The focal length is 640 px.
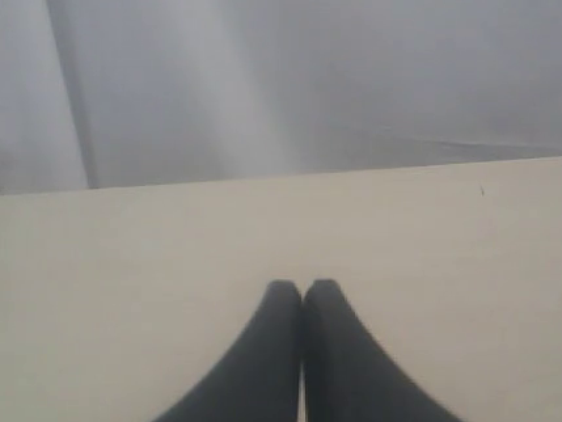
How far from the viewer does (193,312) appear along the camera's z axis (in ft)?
1.659

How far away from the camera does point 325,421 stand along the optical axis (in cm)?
7.9

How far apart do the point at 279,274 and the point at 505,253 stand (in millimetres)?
200

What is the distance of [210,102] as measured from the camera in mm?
895

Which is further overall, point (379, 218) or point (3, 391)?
point (379, 218)

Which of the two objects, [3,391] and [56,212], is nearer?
[3,391]

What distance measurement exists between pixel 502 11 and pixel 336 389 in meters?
0.879

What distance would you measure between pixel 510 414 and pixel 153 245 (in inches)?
13.34

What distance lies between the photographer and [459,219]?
60.6 cm

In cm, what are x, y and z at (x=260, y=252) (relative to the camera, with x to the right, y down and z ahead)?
(-1.8, 3.6, 57.5)

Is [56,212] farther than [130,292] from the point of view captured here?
Yes

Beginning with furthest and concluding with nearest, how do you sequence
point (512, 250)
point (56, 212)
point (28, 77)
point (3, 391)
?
1. point (28, 77)
2. point (56, 212)
3. point (512, 250)
4. point (3, 391)

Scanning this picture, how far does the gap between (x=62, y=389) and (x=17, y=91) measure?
1.682 feet

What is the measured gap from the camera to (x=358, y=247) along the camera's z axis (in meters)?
0.575

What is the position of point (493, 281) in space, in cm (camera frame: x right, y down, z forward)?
(16.9, 5.6, 51.3)

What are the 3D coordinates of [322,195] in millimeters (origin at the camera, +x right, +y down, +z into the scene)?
(43, -16, 666)

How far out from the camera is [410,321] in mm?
476

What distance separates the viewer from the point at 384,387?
0.080m

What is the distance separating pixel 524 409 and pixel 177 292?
27.2cm

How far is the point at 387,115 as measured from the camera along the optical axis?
92.7 centimetres

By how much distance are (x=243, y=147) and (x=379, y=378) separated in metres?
0.855

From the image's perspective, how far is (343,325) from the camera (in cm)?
10.1

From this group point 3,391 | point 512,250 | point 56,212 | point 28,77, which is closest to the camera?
point 3,391
